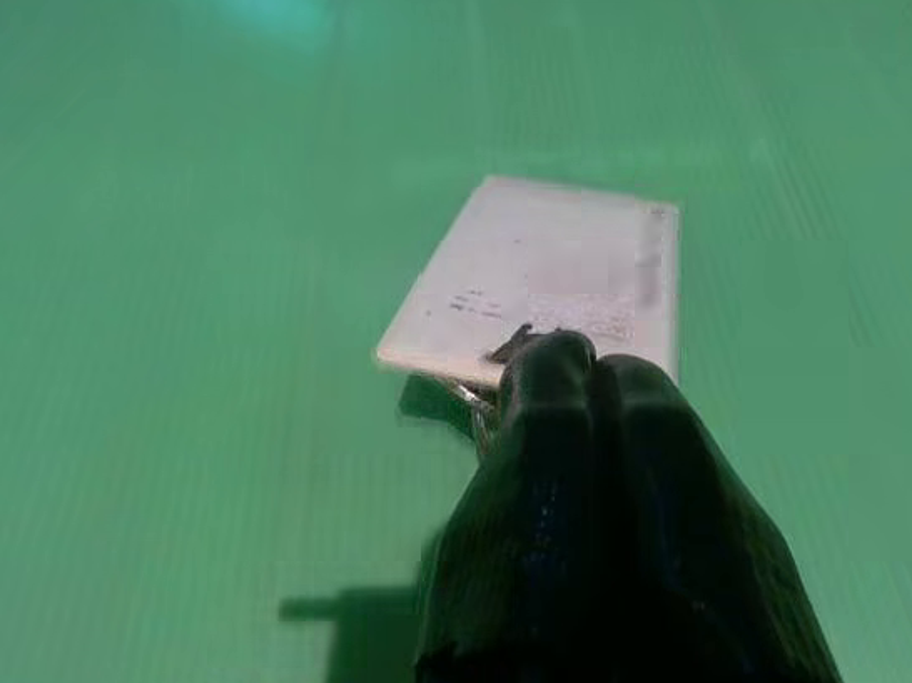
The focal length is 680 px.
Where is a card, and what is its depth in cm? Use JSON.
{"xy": [545, 271], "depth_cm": 14.3}
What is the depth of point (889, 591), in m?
0.137
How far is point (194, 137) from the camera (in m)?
0.199
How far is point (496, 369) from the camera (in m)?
0.125
